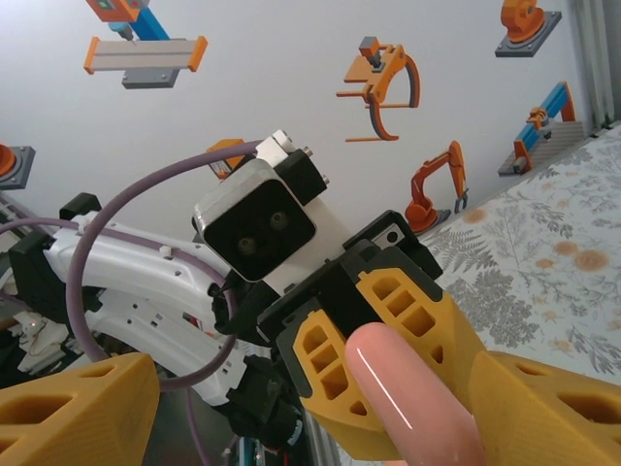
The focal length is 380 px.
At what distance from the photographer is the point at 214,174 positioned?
2.299 feet

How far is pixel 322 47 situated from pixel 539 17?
1.281 ft

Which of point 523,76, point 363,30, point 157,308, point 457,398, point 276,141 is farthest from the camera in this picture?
point 523,76

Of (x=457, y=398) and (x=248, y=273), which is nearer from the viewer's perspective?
(x=457, y=398)

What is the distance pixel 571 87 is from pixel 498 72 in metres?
0.167

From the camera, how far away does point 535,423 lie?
69 millimetres

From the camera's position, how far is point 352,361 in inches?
4.92

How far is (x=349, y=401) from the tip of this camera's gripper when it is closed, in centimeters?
4.9

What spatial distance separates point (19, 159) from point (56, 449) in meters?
0.746

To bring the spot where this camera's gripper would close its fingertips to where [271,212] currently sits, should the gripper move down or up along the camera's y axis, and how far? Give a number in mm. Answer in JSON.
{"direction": "up", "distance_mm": 43}

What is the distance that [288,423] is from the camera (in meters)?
0.510

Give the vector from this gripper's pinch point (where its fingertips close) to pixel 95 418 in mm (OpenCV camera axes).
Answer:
(-40, 0, -24)

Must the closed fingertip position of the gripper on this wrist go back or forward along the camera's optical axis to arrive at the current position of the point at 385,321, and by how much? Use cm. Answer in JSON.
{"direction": "forward", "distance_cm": 5.5}

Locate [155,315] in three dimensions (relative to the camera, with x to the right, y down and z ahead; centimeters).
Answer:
(-17.3, 9.2, 42.3)

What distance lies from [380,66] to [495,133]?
27.8 cm

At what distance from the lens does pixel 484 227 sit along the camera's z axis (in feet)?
2.241

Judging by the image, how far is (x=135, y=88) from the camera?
613mm

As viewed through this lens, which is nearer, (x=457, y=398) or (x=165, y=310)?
(x=457, y=398)

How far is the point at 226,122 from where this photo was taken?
66.1 cm

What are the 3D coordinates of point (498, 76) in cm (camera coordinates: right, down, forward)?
(34.6, -28.8, 70.2)

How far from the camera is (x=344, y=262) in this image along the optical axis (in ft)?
0.597

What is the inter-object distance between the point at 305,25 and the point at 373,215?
376 mm

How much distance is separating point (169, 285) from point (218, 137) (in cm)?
40.3

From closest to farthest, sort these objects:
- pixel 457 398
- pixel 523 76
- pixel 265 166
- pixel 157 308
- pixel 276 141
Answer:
1. pixel 457 398
2. pixel 265 166
3. pixel 276 141
4. pixel 157 308
5. pixel 523 76

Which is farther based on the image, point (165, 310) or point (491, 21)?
point (491, 21)

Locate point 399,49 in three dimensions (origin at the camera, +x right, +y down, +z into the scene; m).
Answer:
(0.150, -0.313, 0.651)

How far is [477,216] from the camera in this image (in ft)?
2.335
